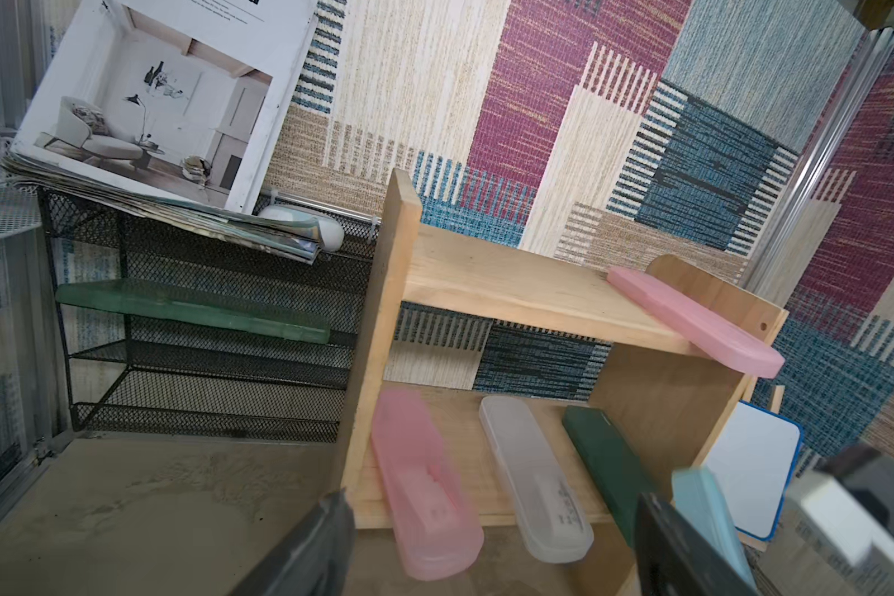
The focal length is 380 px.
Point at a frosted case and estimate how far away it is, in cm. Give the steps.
Location: (535, 478)
Endpoints: (497, 395), (569, 562)
Apparent size = sqrt((569 - 497)**2 + (562 - 395)**2) = 182 px
Physical size ~ 21.4 cm
Depth = focal length * physical size / apparent size = 380 * 21.4 / 182 = 44.7 cm
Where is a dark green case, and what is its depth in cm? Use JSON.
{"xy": [602, 467], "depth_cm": 46.8}
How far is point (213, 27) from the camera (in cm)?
37.2
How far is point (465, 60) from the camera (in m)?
0.524
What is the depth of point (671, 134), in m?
0.660
